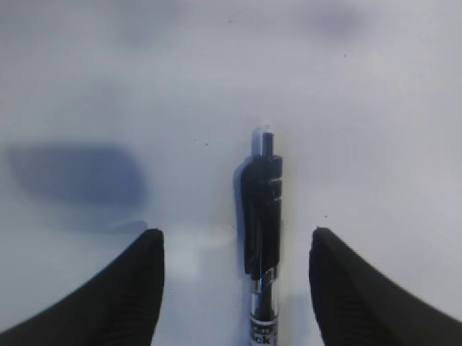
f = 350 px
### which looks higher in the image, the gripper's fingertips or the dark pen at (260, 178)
the dark pen at (260, 178)

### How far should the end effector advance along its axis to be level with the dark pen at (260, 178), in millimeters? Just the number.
19

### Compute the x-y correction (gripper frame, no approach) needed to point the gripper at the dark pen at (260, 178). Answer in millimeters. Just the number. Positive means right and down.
9, -20

